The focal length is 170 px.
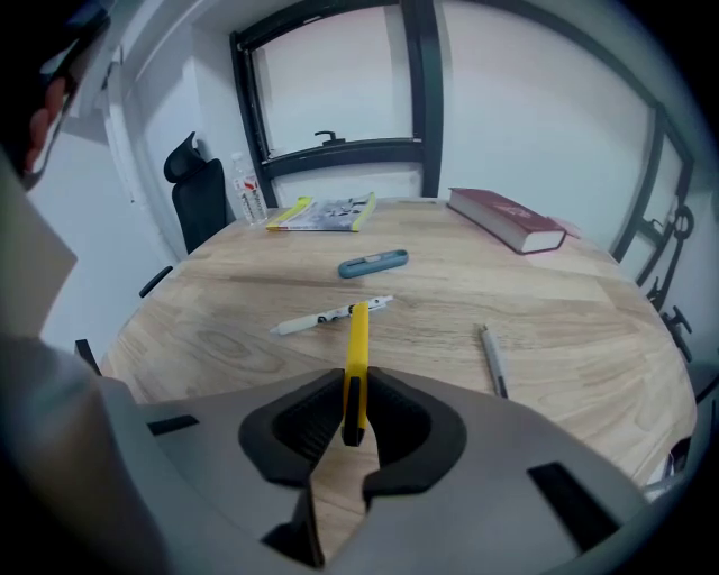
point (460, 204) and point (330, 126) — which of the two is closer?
point (460, 204)

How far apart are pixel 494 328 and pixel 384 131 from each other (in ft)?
2.989

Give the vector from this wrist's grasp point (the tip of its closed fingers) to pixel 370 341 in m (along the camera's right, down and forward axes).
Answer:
(0.020, 0.006, 0.058)

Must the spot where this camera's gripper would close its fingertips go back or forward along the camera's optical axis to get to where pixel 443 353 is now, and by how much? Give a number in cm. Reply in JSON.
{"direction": "forward", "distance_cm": 3.9}

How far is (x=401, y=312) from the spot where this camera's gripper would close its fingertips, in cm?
10.0

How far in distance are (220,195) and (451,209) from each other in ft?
2.812

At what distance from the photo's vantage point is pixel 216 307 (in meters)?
0.223

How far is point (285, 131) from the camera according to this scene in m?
0.707

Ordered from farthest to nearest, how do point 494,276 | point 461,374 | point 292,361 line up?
1. point 494,276
2. point 292,361
3. point 461,374

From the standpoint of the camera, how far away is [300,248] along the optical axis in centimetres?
32.5

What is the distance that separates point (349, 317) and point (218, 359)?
0.166m

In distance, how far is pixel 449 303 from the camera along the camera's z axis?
0.187 meters

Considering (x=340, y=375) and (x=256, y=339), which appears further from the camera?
(x=256, y=339)

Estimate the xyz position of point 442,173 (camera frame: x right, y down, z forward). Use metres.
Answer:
(0.403, -0.521, 0.674)

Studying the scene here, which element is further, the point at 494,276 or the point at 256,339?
the point at 494,276

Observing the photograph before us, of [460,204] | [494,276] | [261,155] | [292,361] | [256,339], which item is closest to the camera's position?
[292,361]

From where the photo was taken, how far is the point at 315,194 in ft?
3.016

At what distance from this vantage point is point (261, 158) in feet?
2.517

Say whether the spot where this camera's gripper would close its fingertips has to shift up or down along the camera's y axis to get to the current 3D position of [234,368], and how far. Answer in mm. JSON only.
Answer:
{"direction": "down", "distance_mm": 41}

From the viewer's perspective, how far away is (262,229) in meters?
0.447

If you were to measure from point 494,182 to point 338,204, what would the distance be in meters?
0.792

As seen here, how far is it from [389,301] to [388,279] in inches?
1.63

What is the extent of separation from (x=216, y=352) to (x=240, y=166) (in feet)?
1.650

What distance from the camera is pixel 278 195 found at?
3.163 ft

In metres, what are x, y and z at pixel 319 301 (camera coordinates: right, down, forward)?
(-0.048, 0.024, 0.213)

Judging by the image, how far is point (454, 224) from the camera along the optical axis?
34.8 cm

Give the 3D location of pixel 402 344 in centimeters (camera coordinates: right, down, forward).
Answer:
(4.5, 6.0, 15.8)
